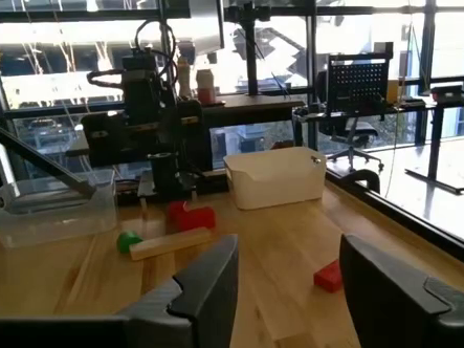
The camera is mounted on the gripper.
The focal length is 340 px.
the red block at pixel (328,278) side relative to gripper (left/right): right
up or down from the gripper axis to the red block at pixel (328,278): down
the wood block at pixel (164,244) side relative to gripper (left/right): left
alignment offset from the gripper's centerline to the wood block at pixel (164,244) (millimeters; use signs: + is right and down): [-158, 205]
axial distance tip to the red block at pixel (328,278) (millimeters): 250
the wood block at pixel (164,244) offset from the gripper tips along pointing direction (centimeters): 36.0
